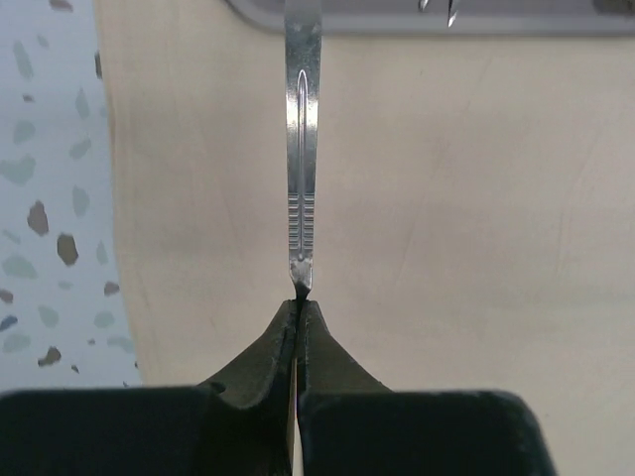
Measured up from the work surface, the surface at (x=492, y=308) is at 0.0 centimetres.
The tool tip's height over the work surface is 8.7 centimetres.
